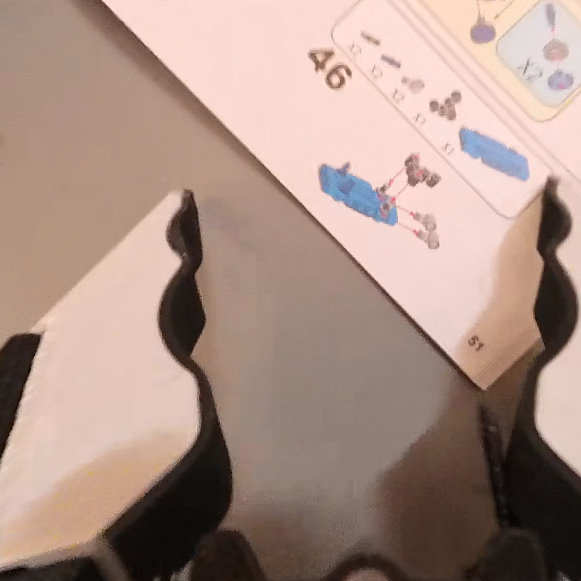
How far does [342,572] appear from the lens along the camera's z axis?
0.474ft

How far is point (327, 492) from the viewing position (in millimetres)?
158

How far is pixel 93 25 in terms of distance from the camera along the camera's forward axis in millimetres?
166

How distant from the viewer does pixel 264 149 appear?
152 mm

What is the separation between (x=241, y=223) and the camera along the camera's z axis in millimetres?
160

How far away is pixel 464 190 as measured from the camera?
14.4 centimetres

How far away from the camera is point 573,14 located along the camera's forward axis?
0.135m

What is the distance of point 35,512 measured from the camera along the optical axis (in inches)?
2.77
